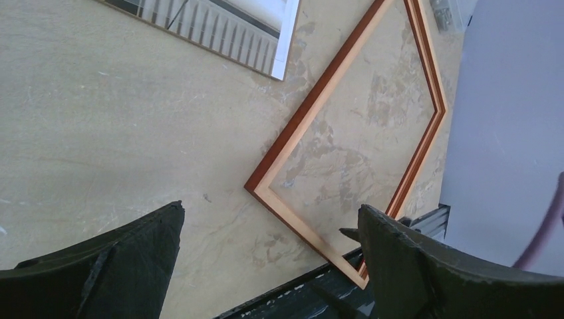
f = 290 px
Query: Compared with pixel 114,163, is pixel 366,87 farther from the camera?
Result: yes
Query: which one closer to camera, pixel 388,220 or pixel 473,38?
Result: pixel 388,220
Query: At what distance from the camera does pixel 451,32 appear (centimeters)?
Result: 62.6cm
